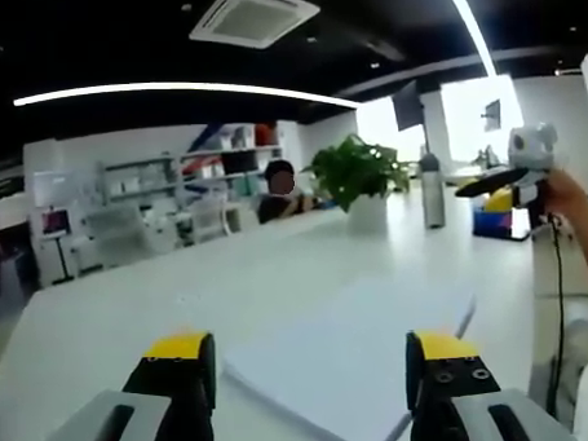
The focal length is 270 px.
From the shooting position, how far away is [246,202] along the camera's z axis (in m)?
3.480

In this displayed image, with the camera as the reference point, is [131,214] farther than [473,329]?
Yes

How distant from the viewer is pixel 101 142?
3.937m

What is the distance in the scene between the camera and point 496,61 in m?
3.509

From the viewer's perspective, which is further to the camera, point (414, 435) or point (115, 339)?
point (115, 339)

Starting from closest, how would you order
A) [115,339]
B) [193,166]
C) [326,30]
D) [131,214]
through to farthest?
[115,339]
[131,214]
[326,30]
[193,166]

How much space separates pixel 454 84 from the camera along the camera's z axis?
4.264 m

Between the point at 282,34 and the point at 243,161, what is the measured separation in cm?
236.8

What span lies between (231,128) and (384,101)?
348.8cm

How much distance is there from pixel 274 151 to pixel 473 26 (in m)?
5.167

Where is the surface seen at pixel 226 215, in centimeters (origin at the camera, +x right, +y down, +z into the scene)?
(-79.9, -6.2, 319.2)

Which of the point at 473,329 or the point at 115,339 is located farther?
the point at 115,339

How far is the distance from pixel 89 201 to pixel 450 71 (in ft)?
23.518

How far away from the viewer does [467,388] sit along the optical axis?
0.058 meters

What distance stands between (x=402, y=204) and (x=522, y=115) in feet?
15.069

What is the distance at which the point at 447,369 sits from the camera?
2.72 inches

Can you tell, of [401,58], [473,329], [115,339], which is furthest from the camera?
[401,58]

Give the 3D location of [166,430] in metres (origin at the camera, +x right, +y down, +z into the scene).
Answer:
(-0.036, 0.057, 0.052)

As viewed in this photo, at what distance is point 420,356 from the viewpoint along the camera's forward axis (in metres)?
0.080

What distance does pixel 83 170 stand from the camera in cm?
371.8

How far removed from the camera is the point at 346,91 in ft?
18.335

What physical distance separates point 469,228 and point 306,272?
0.527 meters

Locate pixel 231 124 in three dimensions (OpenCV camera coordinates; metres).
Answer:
(-1.433, -2.181, 5.896)
